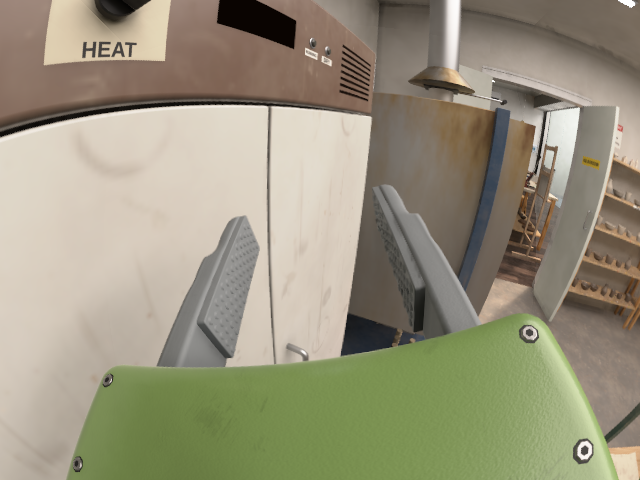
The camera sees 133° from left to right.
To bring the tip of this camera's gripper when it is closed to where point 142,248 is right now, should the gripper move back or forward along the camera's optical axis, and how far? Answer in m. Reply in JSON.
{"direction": "forward", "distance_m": 0.030}

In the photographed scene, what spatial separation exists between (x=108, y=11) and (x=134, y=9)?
19 millimetres

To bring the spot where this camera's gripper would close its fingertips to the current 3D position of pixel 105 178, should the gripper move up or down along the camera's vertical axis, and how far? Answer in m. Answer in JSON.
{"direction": "up", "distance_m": 0.025}

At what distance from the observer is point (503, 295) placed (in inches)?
94.43

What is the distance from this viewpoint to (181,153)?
0.19 m

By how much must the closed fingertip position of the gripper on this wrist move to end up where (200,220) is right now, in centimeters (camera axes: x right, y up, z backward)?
(-10.1, 0.3, -8.1)

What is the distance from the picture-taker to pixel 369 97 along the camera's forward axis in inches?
22.54

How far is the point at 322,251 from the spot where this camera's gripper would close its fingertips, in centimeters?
38.1

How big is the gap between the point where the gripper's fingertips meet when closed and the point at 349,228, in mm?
515

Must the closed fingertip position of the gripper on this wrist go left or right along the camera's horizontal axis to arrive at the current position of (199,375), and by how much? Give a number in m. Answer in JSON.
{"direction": "left", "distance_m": 0.021}

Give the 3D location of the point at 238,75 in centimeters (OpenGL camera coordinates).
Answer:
(-7.6, 15.3, -21.7)

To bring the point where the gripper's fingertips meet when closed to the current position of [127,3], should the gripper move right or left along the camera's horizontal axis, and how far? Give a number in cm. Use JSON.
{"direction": "left", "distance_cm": 11.2}

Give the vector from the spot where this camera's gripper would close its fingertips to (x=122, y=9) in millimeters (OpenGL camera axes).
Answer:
(-115, 125, 53)

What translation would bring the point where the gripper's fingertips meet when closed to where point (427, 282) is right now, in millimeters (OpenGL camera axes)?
(34, -26, 74)

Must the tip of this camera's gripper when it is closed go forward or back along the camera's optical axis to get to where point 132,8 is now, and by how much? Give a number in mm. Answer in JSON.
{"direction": "back", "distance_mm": 47}

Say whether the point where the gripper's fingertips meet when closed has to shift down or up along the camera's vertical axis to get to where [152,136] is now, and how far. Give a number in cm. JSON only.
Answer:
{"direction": "up", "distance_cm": 5.8}

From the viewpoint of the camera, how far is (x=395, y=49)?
7.359 feet

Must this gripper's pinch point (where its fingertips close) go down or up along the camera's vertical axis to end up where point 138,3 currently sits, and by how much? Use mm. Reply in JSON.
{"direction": "up", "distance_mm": 126}

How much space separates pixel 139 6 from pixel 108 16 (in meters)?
0.02
